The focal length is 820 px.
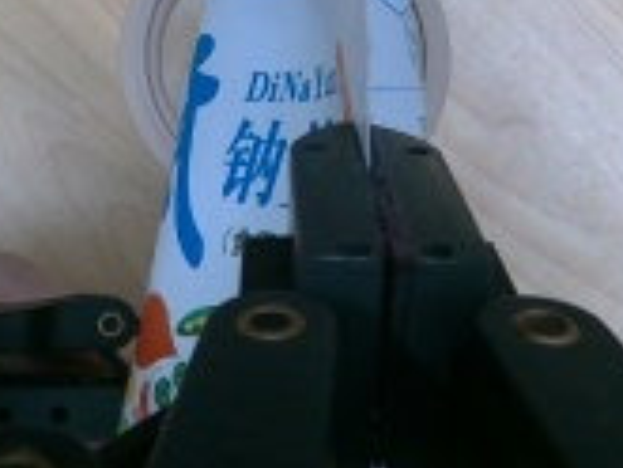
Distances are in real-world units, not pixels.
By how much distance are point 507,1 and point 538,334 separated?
0.239 m

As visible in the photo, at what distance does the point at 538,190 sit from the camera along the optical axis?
28.9 cm

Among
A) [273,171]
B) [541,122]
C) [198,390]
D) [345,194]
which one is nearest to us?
[198,390]

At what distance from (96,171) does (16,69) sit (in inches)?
1.82

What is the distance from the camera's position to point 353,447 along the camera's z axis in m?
0.086

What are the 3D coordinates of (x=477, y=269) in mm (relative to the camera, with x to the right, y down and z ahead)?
(16, 3, 81)

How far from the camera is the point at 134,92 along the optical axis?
19.2 centimetres

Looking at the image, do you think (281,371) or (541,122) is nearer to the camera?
(281,371)

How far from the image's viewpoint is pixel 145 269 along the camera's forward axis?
28.3cm

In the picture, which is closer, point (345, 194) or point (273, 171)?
point (345, 194)

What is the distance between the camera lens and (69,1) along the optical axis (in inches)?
11.17

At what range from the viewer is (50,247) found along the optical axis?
28.2cm

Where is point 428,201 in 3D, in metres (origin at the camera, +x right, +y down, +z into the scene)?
(0.013, -0.004, 0.092)

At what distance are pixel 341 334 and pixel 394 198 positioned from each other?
0.018 m

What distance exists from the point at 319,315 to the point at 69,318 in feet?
0.326

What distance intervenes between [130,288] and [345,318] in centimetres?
21.1

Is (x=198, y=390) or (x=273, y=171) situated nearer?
(x=198, y=390)

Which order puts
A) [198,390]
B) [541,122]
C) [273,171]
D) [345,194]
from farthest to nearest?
[541,122] > [273,171] > [345,194] > [198,390]

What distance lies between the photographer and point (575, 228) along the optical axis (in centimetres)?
29.0

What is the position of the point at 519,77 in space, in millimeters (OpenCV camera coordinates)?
(73, -56, 290)

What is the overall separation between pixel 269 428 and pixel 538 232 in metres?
0.242

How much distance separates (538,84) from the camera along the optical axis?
29.0cm

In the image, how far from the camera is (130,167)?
0.930ft
